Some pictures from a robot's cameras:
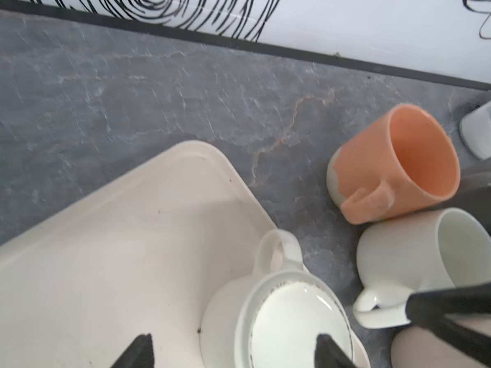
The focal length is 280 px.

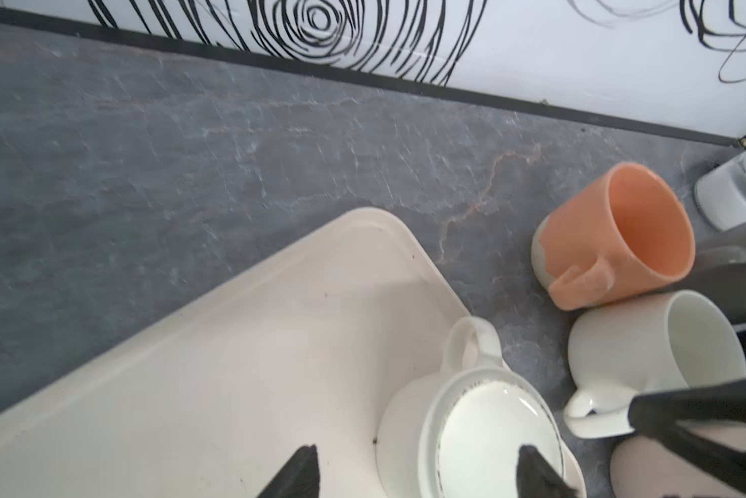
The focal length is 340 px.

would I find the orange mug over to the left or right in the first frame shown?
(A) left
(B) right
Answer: (B)
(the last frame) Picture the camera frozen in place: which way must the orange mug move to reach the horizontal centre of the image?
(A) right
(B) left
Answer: (B)
